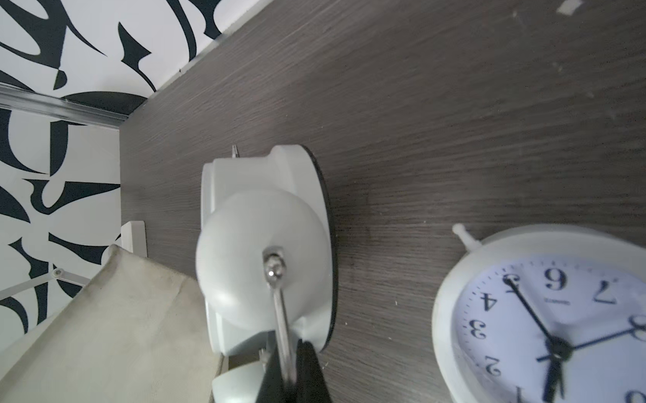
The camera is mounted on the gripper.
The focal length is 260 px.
From the camera, how far is point (592, 83), in centimetres?
12.9 cm or so.
Could you estimate how far point (379, 36) is from the camera, in centimetres?
I'd estimate 19.1 cm.
need distance point (444, 174) to point (140, 213)
Give it in centimetres.
I get 54.2 cm.
How far does the camera sit from point (462, 159), in centimetres?
Somewhere near 15.7 cm.
the camera and point (140, 213) less than 100 cm apart? Yes or no?
Yes.
